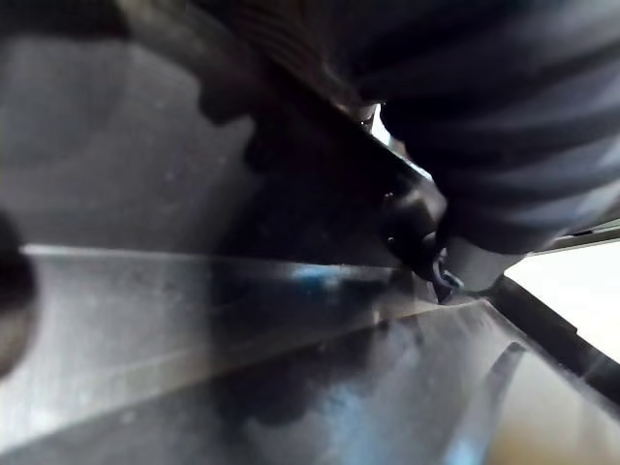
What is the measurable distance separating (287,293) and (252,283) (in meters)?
0.01

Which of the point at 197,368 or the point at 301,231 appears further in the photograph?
the point at 301,231

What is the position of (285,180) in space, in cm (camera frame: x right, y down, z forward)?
(-1.0, -2.1, 9.4)

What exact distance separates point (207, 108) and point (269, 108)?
15 mm

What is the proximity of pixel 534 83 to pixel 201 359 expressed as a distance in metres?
0.08

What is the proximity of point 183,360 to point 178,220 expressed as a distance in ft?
0.11

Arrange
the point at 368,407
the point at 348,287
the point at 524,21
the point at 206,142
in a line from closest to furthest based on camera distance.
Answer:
the point at 524,21 → the point at 206,142 → the point at 368,407 → the point at 348,287

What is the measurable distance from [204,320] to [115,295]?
19 millimetres

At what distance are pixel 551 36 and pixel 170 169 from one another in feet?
0.25

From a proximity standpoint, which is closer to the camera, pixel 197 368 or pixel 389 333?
pixel 197 368

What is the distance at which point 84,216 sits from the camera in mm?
62

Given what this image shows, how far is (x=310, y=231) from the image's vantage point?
0.11 m

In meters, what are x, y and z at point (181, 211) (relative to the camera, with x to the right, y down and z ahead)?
(-0.033, -0.009, 0.073)

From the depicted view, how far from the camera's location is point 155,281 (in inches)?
2.75

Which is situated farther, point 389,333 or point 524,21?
point 389,333

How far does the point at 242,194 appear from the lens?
8.6cm

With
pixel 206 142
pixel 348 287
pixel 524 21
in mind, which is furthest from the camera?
pixel 348 287

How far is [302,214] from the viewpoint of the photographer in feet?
0.34

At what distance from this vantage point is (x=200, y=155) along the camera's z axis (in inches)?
2.82

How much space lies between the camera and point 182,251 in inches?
3.08

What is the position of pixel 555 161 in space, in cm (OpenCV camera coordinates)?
(5.1, -1.9, 6.5)

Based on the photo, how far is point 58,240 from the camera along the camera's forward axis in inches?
2.43

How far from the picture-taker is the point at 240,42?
0.06m
